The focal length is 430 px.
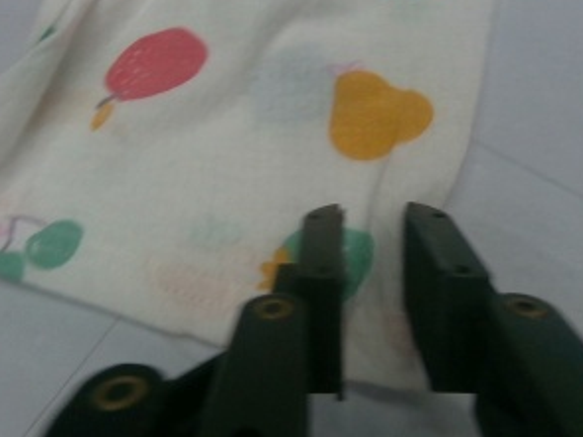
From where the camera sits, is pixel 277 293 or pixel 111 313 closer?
pixel 277 293

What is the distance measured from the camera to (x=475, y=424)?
9.3 cm

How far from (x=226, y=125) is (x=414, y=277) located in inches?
2.73

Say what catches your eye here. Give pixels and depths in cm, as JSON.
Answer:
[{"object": "leg hem", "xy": [380, 321], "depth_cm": 8.8}]

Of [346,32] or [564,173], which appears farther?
[346,32]

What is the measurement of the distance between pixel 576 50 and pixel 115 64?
14.8 centimetres

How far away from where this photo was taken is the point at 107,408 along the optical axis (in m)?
0.055

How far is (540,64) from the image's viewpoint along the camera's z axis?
12.3 centimetres

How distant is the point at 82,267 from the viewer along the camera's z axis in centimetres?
12.7

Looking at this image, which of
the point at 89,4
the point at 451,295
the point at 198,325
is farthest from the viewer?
the point at 89,4

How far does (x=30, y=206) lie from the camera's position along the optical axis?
0.391ft

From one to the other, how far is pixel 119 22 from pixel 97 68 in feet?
0.069

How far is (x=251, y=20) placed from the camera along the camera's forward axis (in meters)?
0.144

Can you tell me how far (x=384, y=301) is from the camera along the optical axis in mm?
89

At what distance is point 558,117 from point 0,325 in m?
0.167

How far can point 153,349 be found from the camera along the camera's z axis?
0.114 metres

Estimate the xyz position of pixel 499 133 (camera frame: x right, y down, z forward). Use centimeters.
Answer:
(6.0, -2.5, 11.8)

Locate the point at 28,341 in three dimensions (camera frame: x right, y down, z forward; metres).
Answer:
(-0.070, 0.033, 0.123)
